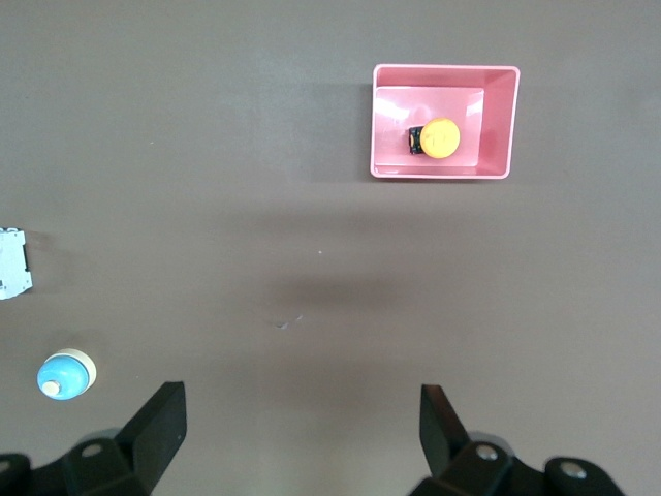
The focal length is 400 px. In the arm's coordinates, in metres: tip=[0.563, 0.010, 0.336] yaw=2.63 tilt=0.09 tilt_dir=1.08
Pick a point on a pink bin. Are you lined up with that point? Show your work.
Pink bin: pixel (473, 95)
Where the gripper would land: (321, 242)
Offset right in the image: about 0.179 m
Offset up in the image: about 0.170 m
Image right, in the arm's axes = (cos(yaw), sin(yaw)) = (cos(2.63), sin(2.63)) = (-0.872, 0.490)
Image up, in the arm's axes = (-sin(yaw), cos(yaw)) = (-0.490, -0.872)
Move = offset right * image right + offset up * image up = 0.179 * (-0.872, 0.490) + 0.170 * (-0.490, -0.872) = (-0.239, -0.061) m
Goal = tip + move = (0.563, 0.010) + (-0.239, -0.061) = (0.324, -0.051) m
Length of the move = sqrt((-0.239)^2 + (-0.061)^2) = 0.247 m
Lined up (within 0.02 m)? 0.247 >= 0.02, so no
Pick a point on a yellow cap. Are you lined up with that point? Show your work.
Yellow cap: pixel (439, 136)
Where the gripper would land: (321, 242)
Offset right in the image: about 0.120 m
Offset up in the image: about 0.120 m
Image right, in the arm's axes = (cos(yaw), sin(yaw)) = (cos(2.63), sin(2.63)) = (-0.872, 0.490)
Image up, in the arm's axes = (-sin(yaw), cos(yaw)) = (-0.490, -0.872)
Move = offset right * image right + offset up * image up = 0.120 * (-0.872, 0.490) + 0.120 * (-0.490, -0.872) = (-0.163, -0.046) m
Goal = tip + move = (0.563, 0.010) + (-0.163, -0.046) = (0.400, -0.036) m
Length of the move = sqrt((-0.163)^2 + (-0.046)^2) = 0.169 m
Lined up (within 0.02 m)? 0.169 >= 0.02, so no
